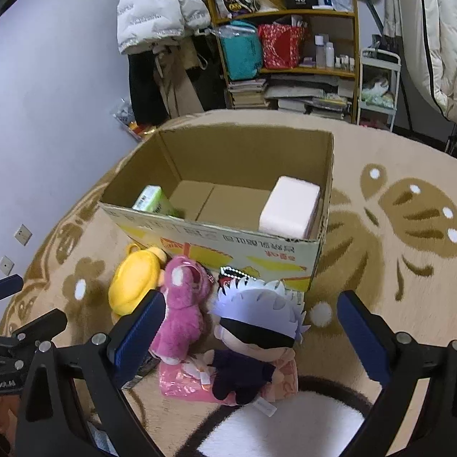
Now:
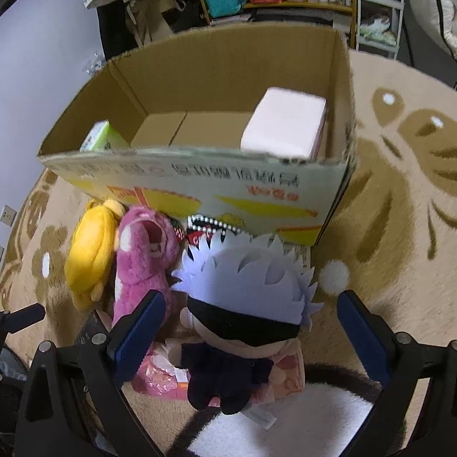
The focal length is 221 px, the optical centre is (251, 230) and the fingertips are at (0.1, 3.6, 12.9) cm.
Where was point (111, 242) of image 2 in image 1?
[157, 278]
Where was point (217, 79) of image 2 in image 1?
[243, 164]
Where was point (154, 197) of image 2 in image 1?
[197, 251]
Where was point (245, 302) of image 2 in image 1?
[260, 319]
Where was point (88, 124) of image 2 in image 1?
[141, 184]
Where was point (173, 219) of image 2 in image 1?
[205, 268]
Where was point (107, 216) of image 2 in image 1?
[154, 259]
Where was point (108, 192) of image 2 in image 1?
[157, 242]
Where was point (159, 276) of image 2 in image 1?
[196, 306]
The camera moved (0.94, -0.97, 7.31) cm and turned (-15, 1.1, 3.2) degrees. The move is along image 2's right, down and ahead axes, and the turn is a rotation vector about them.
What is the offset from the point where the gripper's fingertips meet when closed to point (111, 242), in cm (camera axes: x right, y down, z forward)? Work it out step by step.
Same point in image 1: (157, 278)
Lens distortion: too large to triangulate
Depth by eye ~ 16.0 cm
Right of the camera ~ -11.8 cm
Down from the camera ~ 1.1 cm
From the fingertips = (right, down, depth) - fingertips = (-11.8, 1.1, 16.0) - (0.1, 3.6, 12.9) = (-11.9, -2.5, 3.1) cm
Between the fingers? no
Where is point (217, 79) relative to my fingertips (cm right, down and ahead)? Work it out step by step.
Same point in image 1: (243, 164)
Lens distortion: too large to triangulate
Depth by eye ~ 18.3 cm
Right of the camera ~ -3.4 cm
Down from the camera ~ -15.2 cm
From the fingertips = (right, down, depth) - fingertips = (-3.4, -15.2, 18.3) - (0.1, 3.6, 12.9) = (-3.5, -18.8, 5.4) cm
Between the fingers? no
